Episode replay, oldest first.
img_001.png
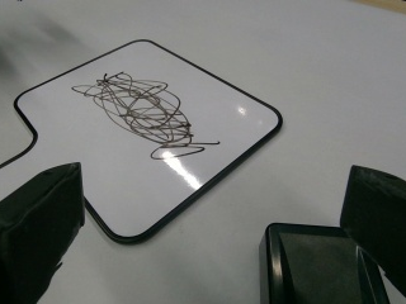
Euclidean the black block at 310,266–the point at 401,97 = 191 millimeters.
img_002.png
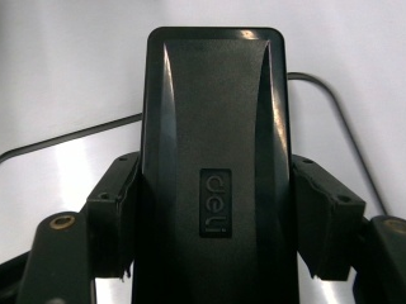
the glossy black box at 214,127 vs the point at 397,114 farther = The point at 397,114.
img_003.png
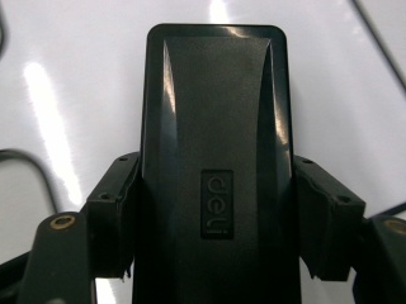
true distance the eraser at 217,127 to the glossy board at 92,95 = 69 millimeters.
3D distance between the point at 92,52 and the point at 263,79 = 83 millimeters.
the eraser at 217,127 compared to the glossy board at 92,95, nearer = The eraser.
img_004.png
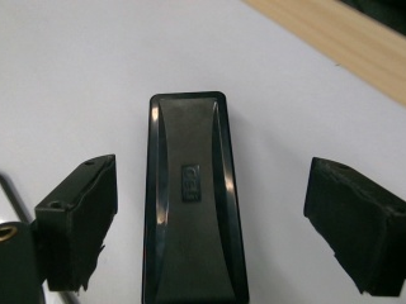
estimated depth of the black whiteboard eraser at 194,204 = 135 millimeters.
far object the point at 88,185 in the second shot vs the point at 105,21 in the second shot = The point at 105,21 in the second shot.
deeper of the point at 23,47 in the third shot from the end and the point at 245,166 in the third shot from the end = The point at 23,47 in the third shot from the end.
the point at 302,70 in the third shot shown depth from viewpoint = 129 millimeters.
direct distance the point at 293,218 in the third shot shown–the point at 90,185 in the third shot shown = 80 millimeters.
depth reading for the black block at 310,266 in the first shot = 130 millimeters.
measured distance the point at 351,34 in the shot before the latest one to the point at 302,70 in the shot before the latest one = 32 millimeters.
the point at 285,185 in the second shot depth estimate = 81 millimeters.
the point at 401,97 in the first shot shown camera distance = 244 millimeters.
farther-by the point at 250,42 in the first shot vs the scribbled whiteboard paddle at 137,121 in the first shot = 80 millimeters.
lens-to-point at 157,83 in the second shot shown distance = 85 millimeters.
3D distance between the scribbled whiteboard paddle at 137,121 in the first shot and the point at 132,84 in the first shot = 54 millimeters.
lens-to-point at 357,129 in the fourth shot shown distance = 193 millimeters.
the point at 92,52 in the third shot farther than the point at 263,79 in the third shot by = 39 millimeters.
